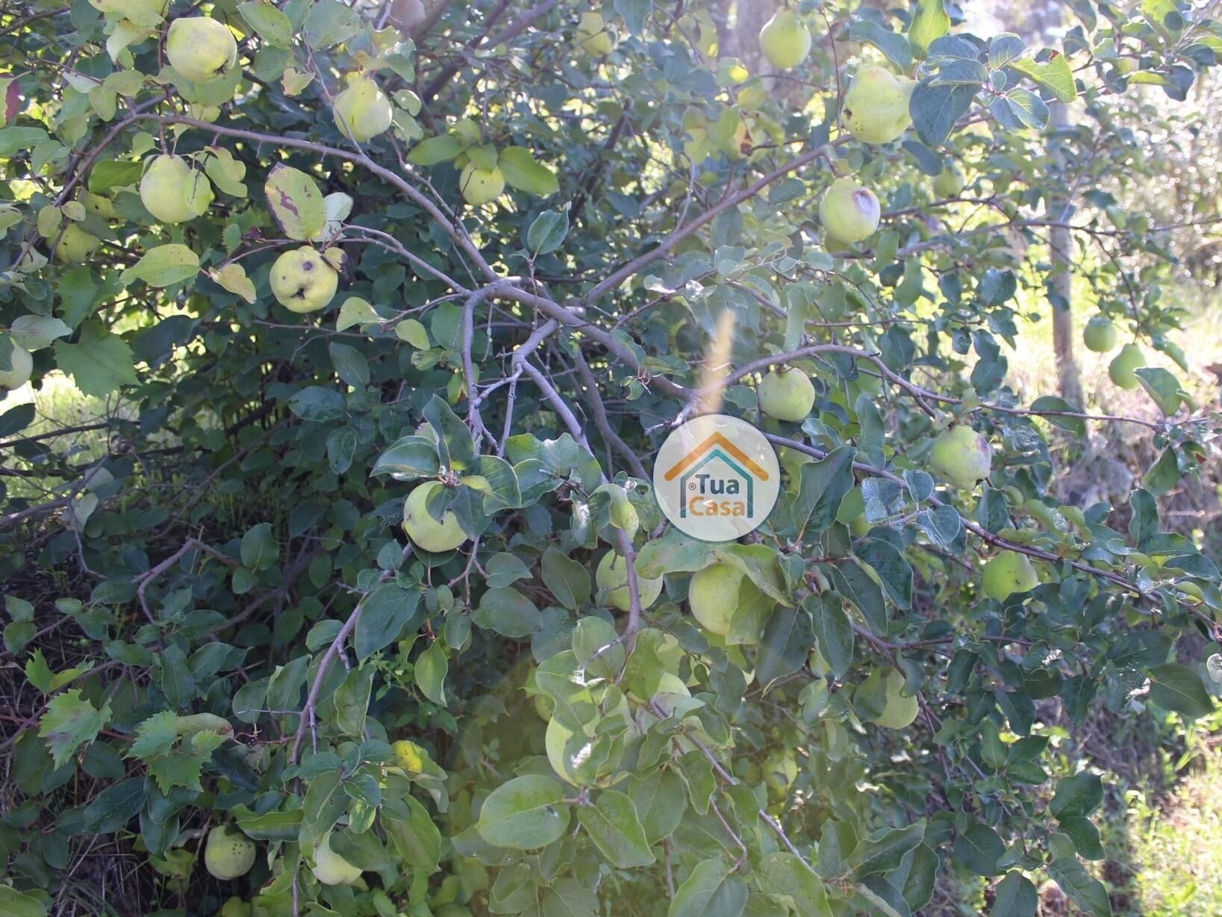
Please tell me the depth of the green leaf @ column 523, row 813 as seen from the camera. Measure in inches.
53.9
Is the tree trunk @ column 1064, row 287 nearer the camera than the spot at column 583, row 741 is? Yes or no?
no
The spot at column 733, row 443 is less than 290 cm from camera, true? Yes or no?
yes
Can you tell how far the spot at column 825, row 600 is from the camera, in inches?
60.4
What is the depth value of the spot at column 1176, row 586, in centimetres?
172.8
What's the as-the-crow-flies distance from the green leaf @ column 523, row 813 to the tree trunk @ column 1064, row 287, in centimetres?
391.4
